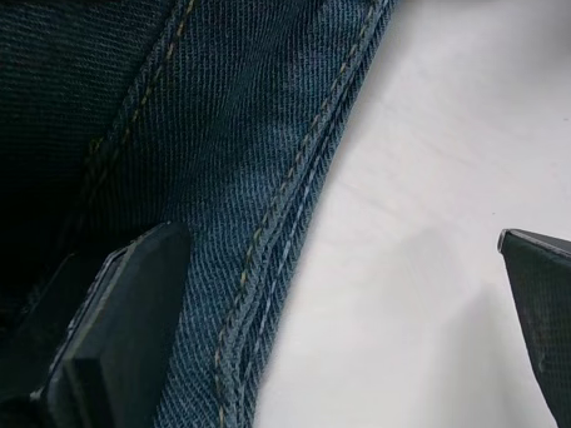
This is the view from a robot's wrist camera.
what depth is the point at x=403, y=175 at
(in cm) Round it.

The point at x=403, y=175 lies at roughly 13 cm from the camera.

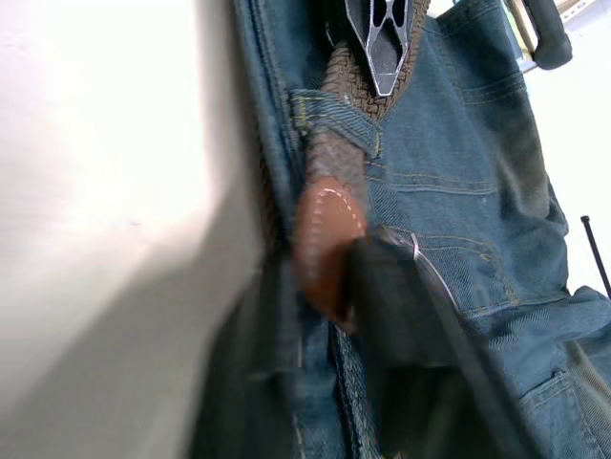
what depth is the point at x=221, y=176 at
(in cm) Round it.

The point at x=221, y=176 lies at roughly 11 cm from the camera.

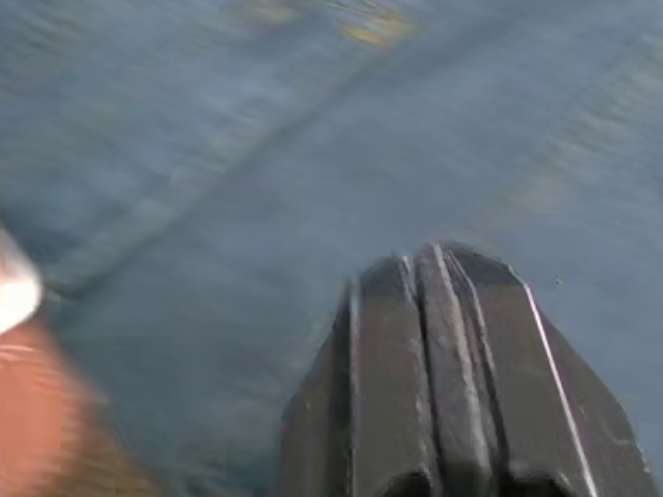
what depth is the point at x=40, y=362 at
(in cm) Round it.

The point at x=40, y=362 lies at roughly 15 cm from the camera.

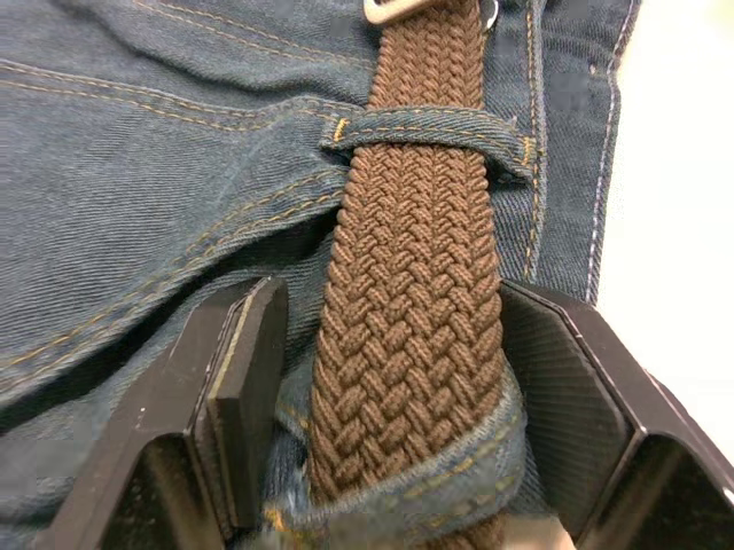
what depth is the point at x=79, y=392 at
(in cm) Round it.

The point at x=79, y=392 lies at roughly 9 cm from the camera.

